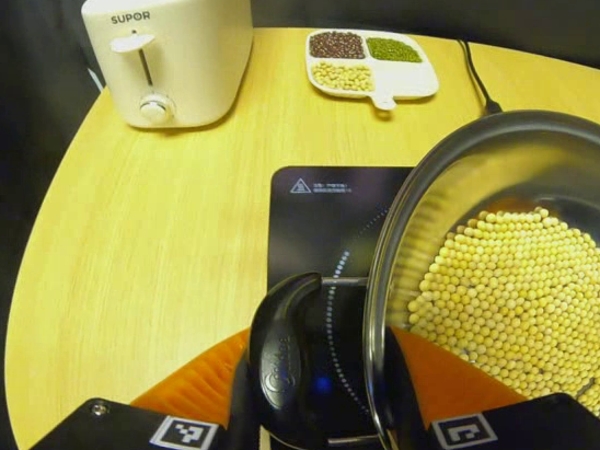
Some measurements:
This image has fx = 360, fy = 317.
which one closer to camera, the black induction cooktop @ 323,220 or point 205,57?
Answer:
the black induction cooktop @ 323,220
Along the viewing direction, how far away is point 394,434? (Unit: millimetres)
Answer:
roughly 85 millimetres
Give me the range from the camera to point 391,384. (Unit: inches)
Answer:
roughly 4.1 inches
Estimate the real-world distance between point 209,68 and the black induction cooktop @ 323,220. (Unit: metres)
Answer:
roughly 0.186 metres
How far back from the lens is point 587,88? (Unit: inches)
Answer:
roughly 15.5 inches
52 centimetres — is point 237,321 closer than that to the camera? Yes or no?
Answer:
yes
